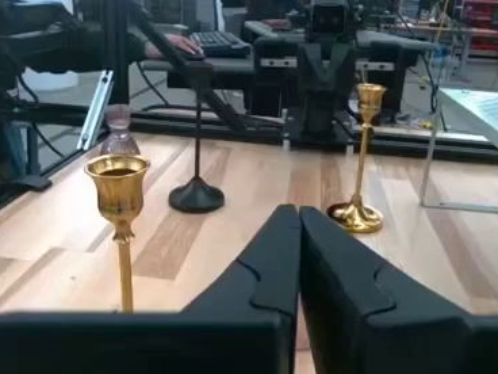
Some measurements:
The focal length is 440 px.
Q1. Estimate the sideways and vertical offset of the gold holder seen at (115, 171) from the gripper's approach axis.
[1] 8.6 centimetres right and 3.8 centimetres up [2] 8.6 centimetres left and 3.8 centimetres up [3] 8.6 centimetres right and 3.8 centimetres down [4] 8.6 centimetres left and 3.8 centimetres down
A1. [4] 8.6 centimetres left and 3.8 centimetres down

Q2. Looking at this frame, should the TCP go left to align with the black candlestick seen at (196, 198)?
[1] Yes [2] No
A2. [1] Yes

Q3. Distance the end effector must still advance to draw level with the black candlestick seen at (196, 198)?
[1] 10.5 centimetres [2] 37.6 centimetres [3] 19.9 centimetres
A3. [2] 37.6 centimetres

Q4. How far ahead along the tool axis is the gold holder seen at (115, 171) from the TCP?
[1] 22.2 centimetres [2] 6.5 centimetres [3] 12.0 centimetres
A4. [3] 12.0 centimetres

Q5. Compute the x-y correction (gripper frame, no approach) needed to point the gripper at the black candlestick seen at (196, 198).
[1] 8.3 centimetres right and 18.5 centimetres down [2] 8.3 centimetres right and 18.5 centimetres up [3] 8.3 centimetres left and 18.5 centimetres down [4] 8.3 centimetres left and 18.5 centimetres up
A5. [3] 8.3 centimetres left and 18.5 centimetres down

